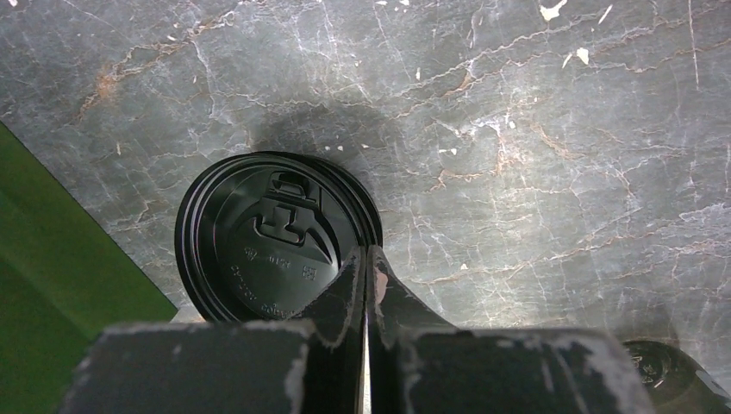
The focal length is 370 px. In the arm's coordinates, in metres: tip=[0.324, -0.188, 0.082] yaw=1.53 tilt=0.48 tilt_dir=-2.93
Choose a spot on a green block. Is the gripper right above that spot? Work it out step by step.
Green block: pixel (52, 276)
Where the gripper would land: (375, 220)
Gap right in the picture ≈ -0.190 m
Gap up in the picture ≈ -0.045 m
Picture right, in the arm's axes = (cos(yaw), sin(yaw)) = (cos(1.53), sin(1.53)) = (0.041, 0.999)
Picture up, in the arm's axes = (-sin(yaw), cos(yaw)) = (-0.999, 0.041)
Move = gap right × picture right + gap up × picture up = -0.190 × (0.041, 0.999) + (-0.045) × (-0.999, 0.041) = (0.037, -0.192) m
Target = tip + move = (0.324, -0.188) + (0.037, -0.192) = (0.361, -0.380) m
Distance to move = √(0.037² + (-0.192)²) = 0.196 m
Lined up (within 0.02 m)? 0.196 ≥ 0.02, so no
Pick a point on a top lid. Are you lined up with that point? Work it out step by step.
Top lid: pixel (267, 237)
Where the gripper would land: (375, 220)
Gap right in the picture ≈ -0.048 m
Gap up in the picture ≈ -0.003 m
Picture right, in the arm's axes = (cos(yaw), sin(yaw)) = (cos(1.53), sin(1.53)) = (0.041, 0.999)
Picture up, in the arm's axes = (-sin(yaw), cos(yaw)) = (-0.999, 0.041)
Move = gap right × picture right + gap up × picture up = -0.048 × (0.041, 0.999) + (-0.003) × (-0.999, 0.041) = (0.001, -0.048) m
Target = tip + move = (0.324, -0.188) + (0.001, -0.048) = (0.325, -0.236) m
Distance to move = √(0.001² + (-0.048)²) = 0.048 m
Lined up (within 0.02 m)? 0.048 ≥ 0.02, so no
